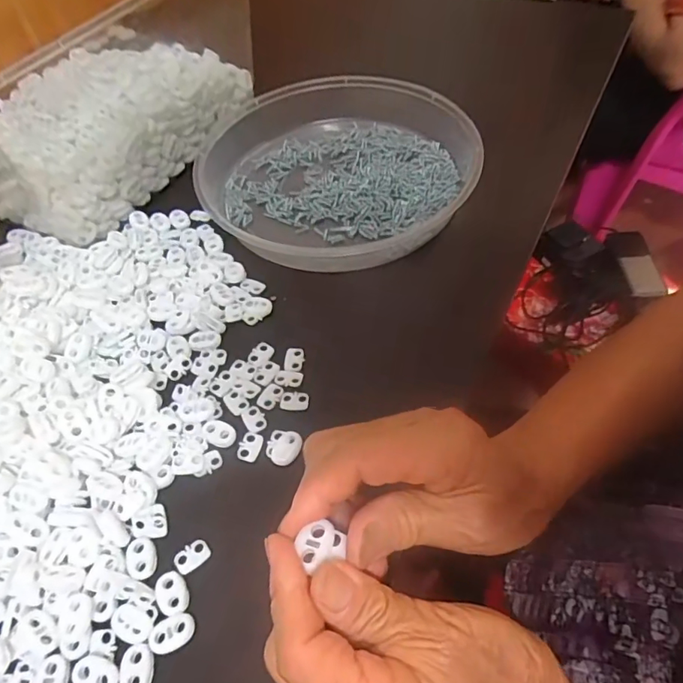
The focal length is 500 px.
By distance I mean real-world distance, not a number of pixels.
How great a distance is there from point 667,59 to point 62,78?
829 millimetres

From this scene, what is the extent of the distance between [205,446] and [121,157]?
253 millimetres

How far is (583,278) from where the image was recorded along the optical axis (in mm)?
751

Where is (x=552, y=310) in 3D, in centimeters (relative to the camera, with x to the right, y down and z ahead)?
(31.8, -4.6, 74.8)

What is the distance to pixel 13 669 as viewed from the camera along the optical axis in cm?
24.4

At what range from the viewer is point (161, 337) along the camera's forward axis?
361 millimetres

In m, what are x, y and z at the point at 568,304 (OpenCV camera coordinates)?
(0.342, -0.055, 0.746)

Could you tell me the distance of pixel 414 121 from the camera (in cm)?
48.9

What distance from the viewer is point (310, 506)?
0.655 feet

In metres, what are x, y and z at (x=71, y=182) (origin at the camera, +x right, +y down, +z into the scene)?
(-0.209, -0.123, 0.409)

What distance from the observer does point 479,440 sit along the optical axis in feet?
0.663

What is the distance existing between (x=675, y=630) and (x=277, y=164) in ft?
1.488

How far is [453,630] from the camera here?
0.570 feet

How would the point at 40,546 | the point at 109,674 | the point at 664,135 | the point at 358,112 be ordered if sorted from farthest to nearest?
the point at 664,135
the point at 358,112
the point at 40,546
the point at 109,674

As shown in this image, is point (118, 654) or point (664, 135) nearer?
point (118, 654)

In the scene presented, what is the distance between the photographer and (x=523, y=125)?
0.931m

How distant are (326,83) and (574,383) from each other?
37.5cm

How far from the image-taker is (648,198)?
5.075 feet

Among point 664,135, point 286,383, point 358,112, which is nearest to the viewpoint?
point 286,383

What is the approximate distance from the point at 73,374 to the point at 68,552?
0.390ft

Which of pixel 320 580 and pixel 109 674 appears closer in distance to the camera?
pixel 320 580

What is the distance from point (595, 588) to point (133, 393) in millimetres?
314

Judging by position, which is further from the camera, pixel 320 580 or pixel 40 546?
pixel 40 546
